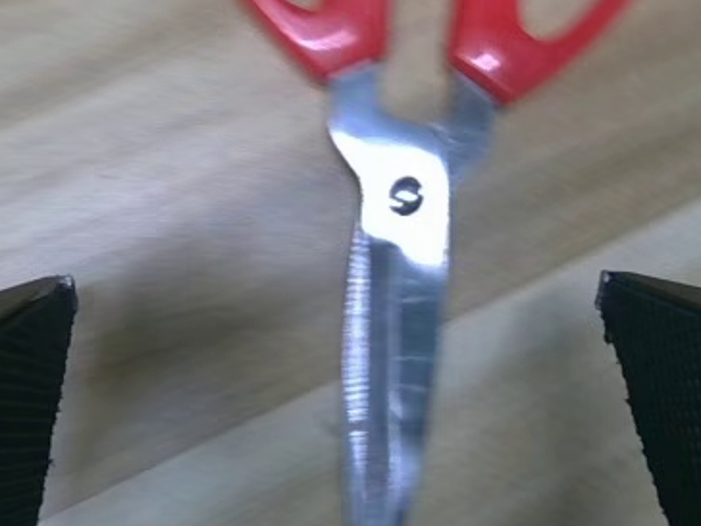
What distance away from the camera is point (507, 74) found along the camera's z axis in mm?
124

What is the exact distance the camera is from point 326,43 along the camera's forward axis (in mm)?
118

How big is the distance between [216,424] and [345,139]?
0.049m

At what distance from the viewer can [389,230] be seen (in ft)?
0.394

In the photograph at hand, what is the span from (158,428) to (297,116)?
0.177 feet

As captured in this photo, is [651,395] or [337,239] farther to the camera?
[337,239]

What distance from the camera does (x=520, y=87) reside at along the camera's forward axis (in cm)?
12.5

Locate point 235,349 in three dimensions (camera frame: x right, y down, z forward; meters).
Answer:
(-0.018, 0.014, 0.119)

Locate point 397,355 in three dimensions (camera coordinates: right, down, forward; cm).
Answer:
(0.7, 1.4, 11.9)

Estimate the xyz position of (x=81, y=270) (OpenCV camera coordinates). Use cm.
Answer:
(-4.2, 0.1, 11.6)

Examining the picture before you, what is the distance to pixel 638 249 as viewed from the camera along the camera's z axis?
13.0 centimetres

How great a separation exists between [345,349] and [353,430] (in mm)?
12

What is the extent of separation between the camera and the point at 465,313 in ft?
0.407

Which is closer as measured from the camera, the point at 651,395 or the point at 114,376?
the point at 651,395

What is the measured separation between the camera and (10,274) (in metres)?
0.114

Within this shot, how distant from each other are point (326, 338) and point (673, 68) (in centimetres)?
7.5

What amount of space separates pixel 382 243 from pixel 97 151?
1.87 inches

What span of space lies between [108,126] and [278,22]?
0.032 meters

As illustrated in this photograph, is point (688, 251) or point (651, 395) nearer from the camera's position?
point (651, 395)

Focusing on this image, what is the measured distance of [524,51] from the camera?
124 mm

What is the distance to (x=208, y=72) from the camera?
0.121 m
